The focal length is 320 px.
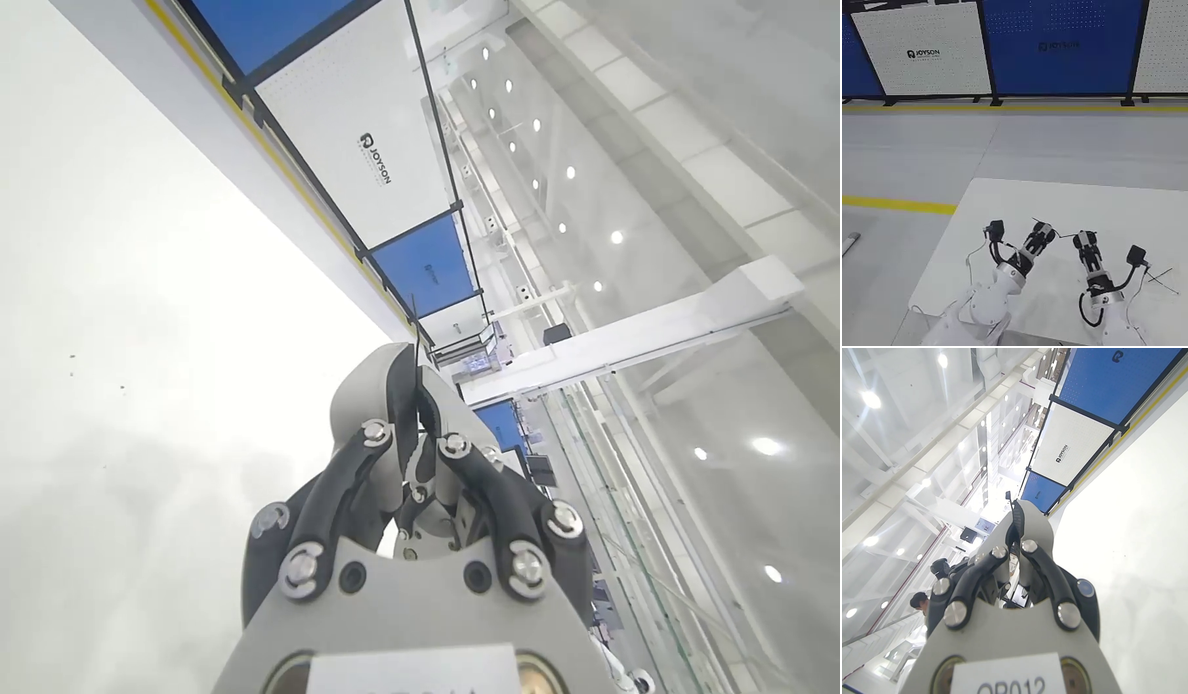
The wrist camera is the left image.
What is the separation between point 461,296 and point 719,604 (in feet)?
17.008

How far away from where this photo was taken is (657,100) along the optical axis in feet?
9.453

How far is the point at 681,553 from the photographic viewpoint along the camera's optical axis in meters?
4.108

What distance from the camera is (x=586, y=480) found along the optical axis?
4625 millimetres

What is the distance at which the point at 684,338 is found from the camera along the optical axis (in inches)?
115.27

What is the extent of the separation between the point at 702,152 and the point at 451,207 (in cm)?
250.4

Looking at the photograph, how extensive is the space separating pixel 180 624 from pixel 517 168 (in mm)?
6666

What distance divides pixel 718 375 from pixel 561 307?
2201mm

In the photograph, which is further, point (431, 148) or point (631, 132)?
point (631, 132)

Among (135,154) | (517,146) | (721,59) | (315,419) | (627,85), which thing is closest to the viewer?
(135,154)

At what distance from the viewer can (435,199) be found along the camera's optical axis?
7.476ft

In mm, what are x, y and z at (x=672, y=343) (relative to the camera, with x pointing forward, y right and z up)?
(2970, 2610, 254)

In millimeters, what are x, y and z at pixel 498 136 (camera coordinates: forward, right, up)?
(5388, 1530, 4228)

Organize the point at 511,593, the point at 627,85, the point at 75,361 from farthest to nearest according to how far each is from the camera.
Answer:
the point at 627,85 → the point at 75,361 → the point at 511,593

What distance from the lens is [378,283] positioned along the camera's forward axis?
116.43 inches

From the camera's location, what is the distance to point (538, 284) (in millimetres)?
5139

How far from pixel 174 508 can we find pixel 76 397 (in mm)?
91

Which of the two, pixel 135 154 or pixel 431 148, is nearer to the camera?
pixel 135 154

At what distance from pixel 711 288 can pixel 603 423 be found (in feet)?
8.537

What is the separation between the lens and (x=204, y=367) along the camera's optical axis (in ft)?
0.847

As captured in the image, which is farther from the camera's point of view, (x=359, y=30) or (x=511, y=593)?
(x=359, y=30)

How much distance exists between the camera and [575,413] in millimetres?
4889

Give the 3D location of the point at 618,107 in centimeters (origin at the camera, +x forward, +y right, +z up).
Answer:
(308.1, 217.9, 278.6)
